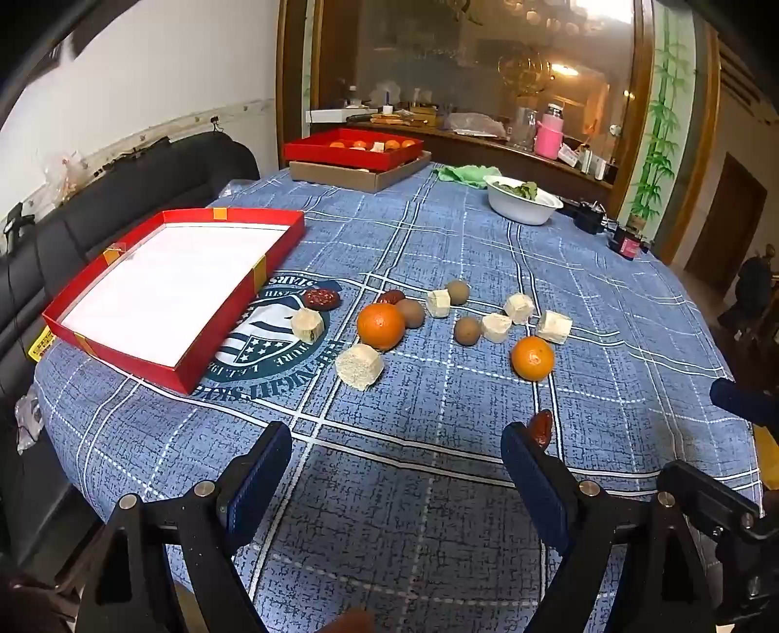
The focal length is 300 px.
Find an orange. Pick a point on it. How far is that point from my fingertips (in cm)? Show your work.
Where the fingertips would meet: at (390, 423), depth ≈ 13.1 cm
Orange: at (380, 322), depth ≈ 20.7 cm
Forward = object depth - fingertip depth = 20.7 - 13.1 = 7.6 cm
Right of the fingertips ≈ -0.8 cm
Down from the fingertips ≈ -5.1 cm
Total distance = √(forward² + right² + down²) = √(7.6² + (-0.8)² + (-5.1)²) = 9.2 cm
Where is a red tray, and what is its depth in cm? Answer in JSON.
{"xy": [315, 148], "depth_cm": 48.3}
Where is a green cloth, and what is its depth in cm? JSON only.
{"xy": [472, 174], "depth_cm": 58.2}
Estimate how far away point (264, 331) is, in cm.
23.0
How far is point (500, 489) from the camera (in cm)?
15.1
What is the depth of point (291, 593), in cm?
9.9
